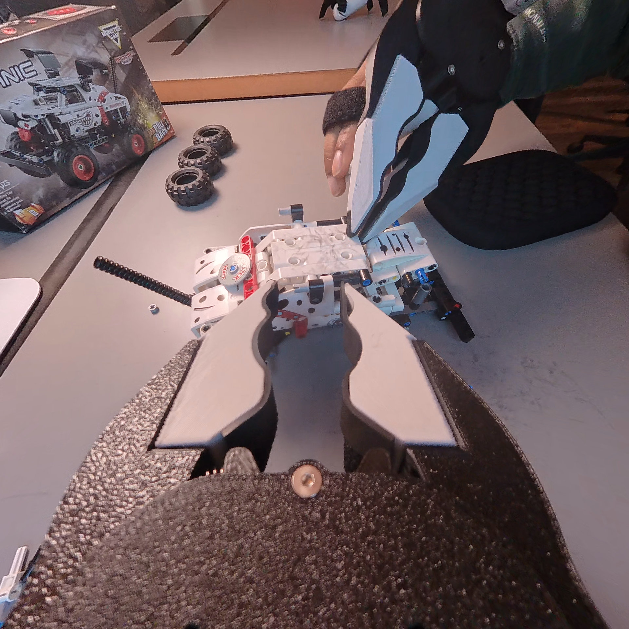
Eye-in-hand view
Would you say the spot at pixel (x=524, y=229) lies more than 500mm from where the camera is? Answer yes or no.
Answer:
No
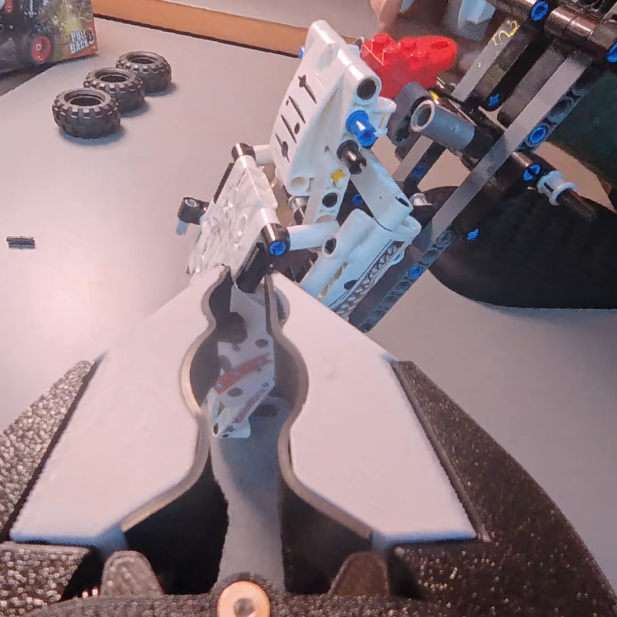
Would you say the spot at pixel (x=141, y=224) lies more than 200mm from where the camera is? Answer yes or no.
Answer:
Yes
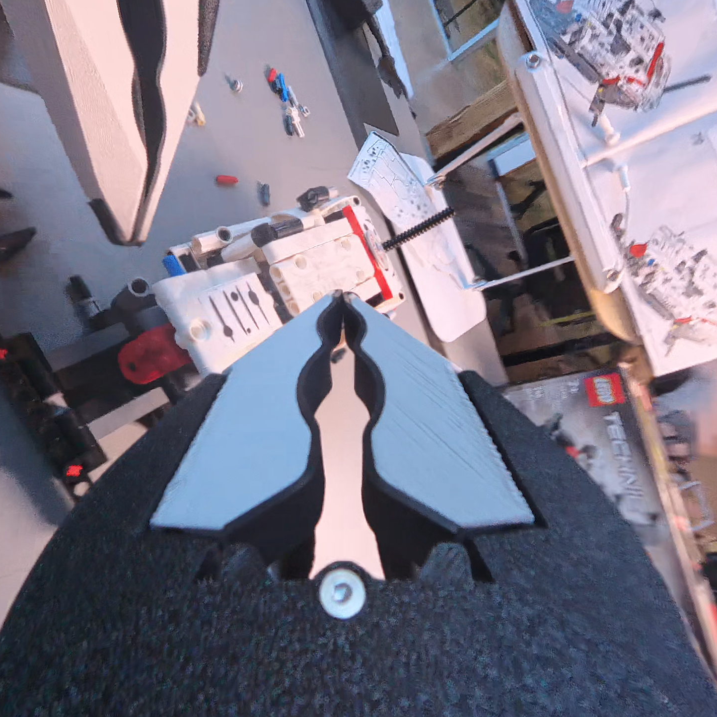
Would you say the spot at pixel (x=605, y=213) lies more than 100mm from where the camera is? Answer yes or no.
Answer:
Yes
